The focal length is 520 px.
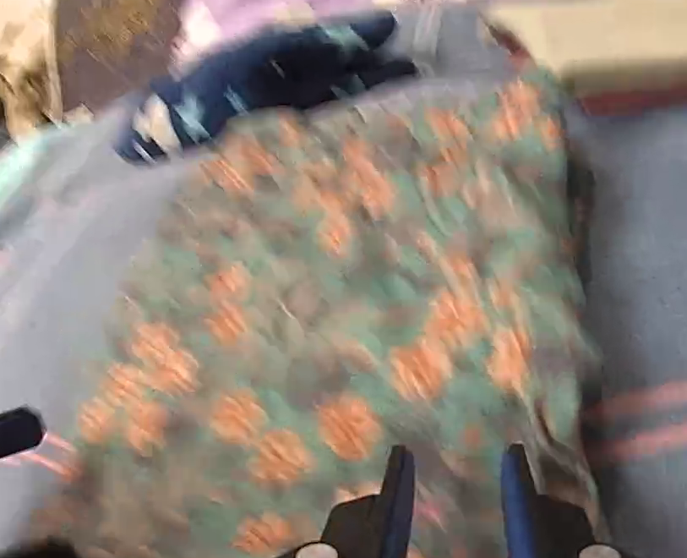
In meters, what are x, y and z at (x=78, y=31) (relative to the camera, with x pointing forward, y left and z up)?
(1.217, 0.785, 0.698)

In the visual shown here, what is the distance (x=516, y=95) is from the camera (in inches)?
7.82

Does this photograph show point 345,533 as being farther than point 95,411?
No

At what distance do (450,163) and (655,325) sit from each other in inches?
4.30

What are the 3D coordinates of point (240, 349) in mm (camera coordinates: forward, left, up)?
(187, 38, -25)

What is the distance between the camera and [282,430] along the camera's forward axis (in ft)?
0.513

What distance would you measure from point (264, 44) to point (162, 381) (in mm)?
340

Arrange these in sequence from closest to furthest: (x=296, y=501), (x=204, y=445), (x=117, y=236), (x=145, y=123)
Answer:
(x=296, y=501), (x=204, y=445), (x=117, y=236), (x=145, y=123)

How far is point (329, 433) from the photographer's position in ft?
0.494

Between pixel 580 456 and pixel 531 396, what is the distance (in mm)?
21

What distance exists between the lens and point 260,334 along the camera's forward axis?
0.617 feet

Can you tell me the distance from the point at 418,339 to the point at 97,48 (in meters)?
1.426

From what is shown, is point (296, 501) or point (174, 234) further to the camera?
point (174, 234)

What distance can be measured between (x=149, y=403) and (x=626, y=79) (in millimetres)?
271

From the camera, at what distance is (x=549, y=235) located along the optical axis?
0.156 m

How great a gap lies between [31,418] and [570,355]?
19.6 centimetres

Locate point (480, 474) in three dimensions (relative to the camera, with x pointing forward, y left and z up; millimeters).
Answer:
(126, -35, -51)

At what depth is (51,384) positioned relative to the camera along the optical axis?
0.881ft

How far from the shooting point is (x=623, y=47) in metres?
0.233

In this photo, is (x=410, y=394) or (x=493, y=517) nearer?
(x=493, y=517)

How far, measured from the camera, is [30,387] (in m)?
0.277

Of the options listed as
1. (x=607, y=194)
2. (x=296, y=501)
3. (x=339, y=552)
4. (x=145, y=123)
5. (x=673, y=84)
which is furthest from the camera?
(x=145, y=123)

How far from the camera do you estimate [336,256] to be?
20.1cm
